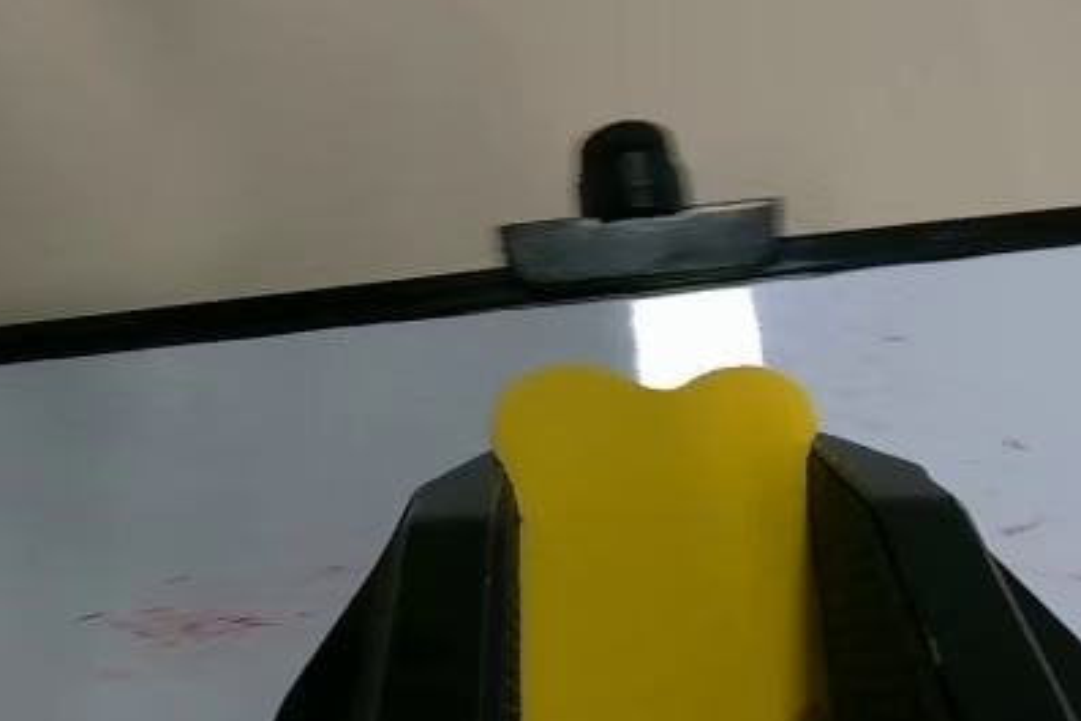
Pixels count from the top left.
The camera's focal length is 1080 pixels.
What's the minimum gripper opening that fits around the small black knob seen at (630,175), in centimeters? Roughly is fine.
1

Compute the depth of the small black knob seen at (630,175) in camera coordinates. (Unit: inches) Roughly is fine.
5

